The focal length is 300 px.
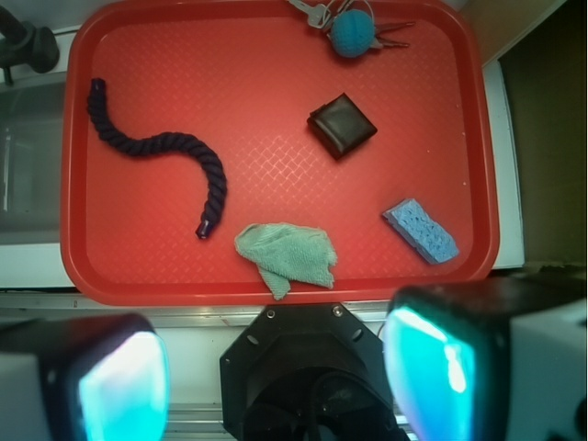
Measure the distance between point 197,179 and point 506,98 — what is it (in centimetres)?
32.8

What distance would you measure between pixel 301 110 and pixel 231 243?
14.1cm

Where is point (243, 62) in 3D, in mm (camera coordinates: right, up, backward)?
(-34, 157, -287)

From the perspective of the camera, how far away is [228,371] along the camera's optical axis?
23.8 centimetres

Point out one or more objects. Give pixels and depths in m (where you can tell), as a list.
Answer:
- cloth (287, 254): 0.254 m
- brighter blue sponge (420, 231): 0.266 m
- black block (341, 125): 0.265 m
- navy twisted rope (156, 146)

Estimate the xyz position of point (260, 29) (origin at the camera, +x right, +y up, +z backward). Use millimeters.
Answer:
(-19, 192, -290)

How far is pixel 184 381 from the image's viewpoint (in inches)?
10.58

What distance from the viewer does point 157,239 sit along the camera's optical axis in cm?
27.6

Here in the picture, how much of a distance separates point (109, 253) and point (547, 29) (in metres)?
0.447

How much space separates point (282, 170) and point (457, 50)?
8.66 inches

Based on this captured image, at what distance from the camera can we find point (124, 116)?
28.1 centimetres

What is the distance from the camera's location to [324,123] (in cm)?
26.4

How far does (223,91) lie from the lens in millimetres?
285

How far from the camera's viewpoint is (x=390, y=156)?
28.7cm

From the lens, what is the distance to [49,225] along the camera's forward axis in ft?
0.903
